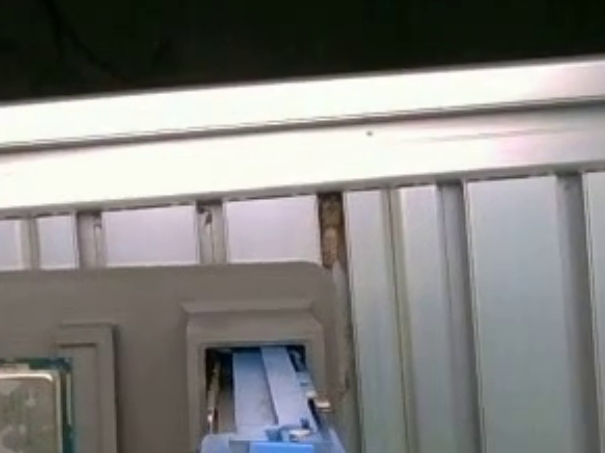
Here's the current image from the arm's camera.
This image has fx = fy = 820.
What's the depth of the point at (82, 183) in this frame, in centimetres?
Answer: I'd estimate 26.6 cm.
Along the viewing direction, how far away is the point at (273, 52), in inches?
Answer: Looks like 42.9 in.
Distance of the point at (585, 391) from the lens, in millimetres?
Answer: Around 286 mm.
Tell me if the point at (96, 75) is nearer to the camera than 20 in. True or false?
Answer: false
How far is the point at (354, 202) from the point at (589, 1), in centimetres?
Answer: Looks like 97.8 cm.
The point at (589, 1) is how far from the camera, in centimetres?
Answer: Approximately 113.2 cm.
